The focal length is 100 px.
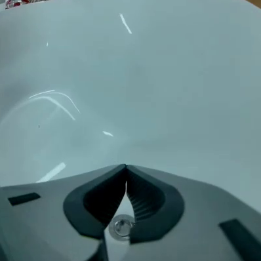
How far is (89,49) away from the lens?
0.699ft

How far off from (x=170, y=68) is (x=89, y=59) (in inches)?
9.00

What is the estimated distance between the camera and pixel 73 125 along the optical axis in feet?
0.992

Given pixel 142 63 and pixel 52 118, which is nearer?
pixel 142 63

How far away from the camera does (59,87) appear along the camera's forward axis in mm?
326

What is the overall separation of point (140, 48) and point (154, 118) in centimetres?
15.5

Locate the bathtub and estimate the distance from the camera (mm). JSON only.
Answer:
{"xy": [190, 67], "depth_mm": 133}

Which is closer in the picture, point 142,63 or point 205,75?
point 205,75

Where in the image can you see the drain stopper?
(122, 226)

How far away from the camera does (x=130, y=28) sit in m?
0.139

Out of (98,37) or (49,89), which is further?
(49,89)

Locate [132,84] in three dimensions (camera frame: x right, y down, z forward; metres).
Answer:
(0.004, -0.105, 0.213)

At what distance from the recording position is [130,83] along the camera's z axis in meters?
0.214

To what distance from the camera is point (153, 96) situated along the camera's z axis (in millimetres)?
202

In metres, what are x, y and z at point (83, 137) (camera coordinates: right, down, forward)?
(-0.146, 0.024, 0.293)

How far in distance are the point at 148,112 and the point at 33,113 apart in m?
0.473

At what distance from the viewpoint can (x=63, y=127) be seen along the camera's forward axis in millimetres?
302

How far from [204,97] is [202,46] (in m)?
0.086

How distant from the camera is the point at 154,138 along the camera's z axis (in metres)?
0.239
